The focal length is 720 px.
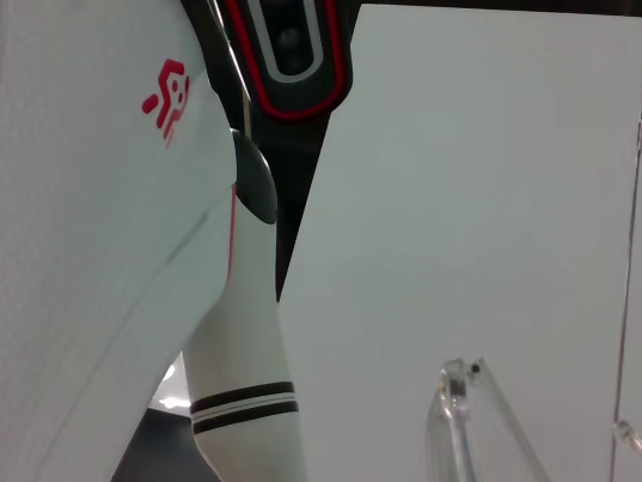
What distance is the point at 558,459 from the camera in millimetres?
769

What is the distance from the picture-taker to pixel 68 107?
8.66 inches

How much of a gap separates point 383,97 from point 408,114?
0.045m

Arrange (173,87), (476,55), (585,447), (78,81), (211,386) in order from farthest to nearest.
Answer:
(476,55) → (585,447) → (211,386) → (173,87) → (78,81)

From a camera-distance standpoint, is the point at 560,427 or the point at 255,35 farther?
the point at 560,427

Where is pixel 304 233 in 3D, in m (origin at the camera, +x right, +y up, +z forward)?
(-0.021, 0.009, 0.917)

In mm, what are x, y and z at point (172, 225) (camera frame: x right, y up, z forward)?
(-64, 7, 314)

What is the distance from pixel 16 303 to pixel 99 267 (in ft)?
0.143

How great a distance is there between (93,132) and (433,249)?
691mm

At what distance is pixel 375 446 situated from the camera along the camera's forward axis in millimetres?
797

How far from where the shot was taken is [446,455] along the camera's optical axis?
0.781 metres

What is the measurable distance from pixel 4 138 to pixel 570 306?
0.749m

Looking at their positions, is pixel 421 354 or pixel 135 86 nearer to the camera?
pixel 135 86

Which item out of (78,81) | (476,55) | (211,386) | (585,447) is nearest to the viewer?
(78,81)

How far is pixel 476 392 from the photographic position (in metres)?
0.808

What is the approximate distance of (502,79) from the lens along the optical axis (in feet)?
3.259

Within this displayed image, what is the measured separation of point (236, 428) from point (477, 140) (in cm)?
61.6

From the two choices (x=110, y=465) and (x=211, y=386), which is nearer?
(x=110, y=465)

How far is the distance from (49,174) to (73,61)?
35 mm

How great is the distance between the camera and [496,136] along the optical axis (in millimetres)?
954

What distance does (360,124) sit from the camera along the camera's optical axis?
0.982 metres

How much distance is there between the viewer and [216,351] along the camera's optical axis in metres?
0.461

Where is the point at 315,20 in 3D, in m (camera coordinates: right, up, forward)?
(-0.002, 0.091, 0.298)
